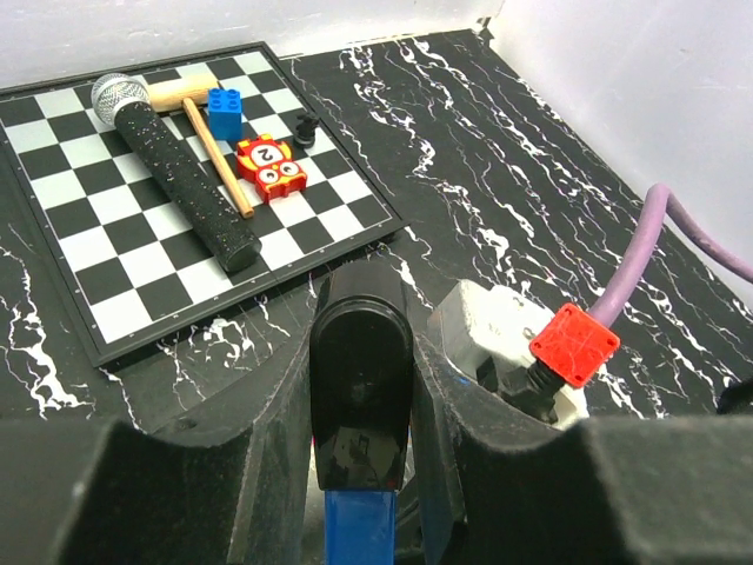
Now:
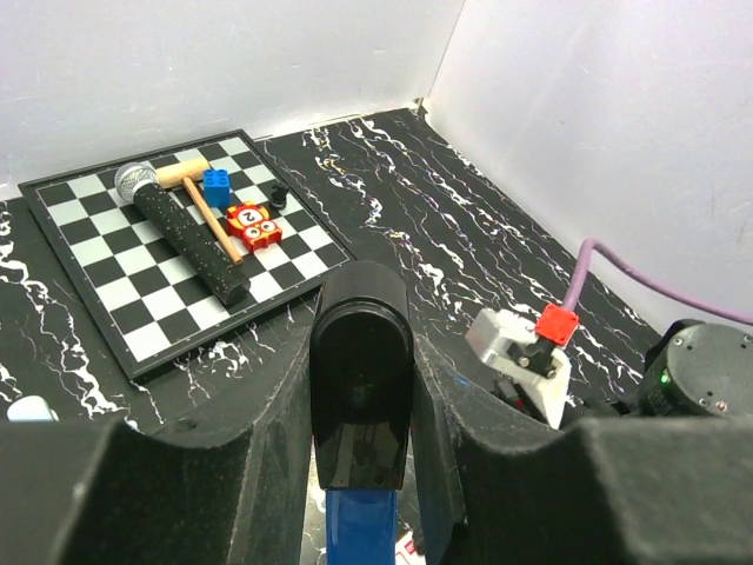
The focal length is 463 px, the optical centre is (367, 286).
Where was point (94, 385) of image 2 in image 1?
[50, 370]
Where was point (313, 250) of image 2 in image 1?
[346, 203]
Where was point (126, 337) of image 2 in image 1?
[94, 308]
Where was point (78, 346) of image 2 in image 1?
[33, 316]
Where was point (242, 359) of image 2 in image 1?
[247, 344]
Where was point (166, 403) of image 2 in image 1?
[142, 398]
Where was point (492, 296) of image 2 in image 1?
[568, 275]
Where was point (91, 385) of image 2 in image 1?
[46, 370]
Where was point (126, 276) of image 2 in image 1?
[101, 225]
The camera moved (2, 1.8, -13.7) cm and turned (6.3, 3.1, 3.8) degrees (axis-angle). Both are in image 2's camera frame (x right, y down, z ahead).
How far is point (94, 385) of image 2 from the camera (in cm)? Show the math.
Match in image 1: (50, 370)
Lens distortion: small
With the camera's turn undone = (50, 370) rotated by (-6.3, -3.1, -3.8) degrees = (10, 452)
Shift in x = 10 - 94 = -84 px
Pixels from centre = 10 - 367 = -357 px
Depth = (focal length × move right - pixels from centre × move ahead) / shift = (463 × 2 - (-357) × (-13.7)) / (-84) = (926 - 4890.9) / (-84) = -3964.9 / (-84) = 47.2 cm
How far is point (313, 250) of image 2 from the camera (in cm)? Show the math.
Match in image 1: (346, 203)
Lens distortion: small
With the camera's turn undone = (346, 203) rotated by (-6.3, -3.1, -3.8) degrees = (318, 257)
Shift in y = 257 - 250 = 7 px, too small to triangulate
Depth by eye ≈ 61.9 cm
